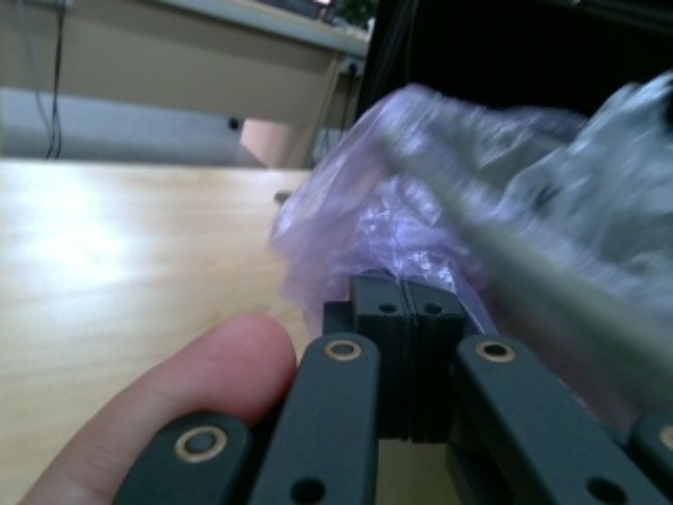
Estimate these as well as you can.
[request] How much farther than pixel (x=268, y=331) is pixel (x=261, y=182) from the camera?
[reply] 19.7 inches
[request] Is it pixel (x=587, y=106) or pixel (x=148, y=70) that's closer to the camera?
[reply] pixel (x=587, y=106)
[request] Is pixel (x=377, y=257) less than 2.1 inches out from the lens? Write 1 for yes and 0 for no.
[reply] 0
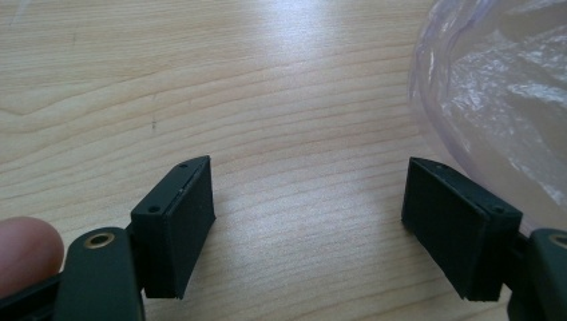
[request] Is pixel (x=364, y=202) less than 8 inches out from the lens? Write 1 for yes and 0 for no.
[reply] 1
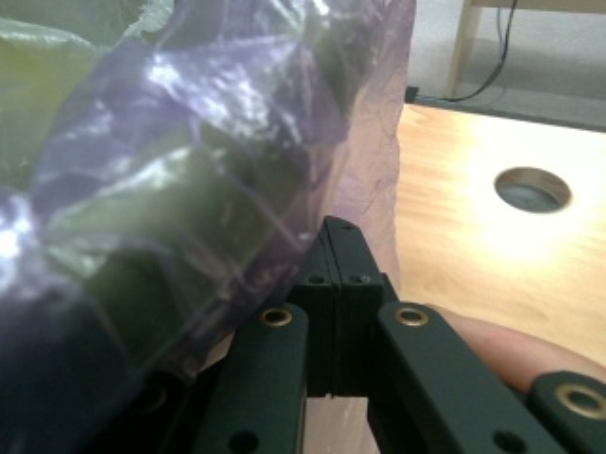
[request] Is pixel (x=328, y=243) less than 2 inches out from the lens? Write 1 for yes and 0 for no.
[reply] 0
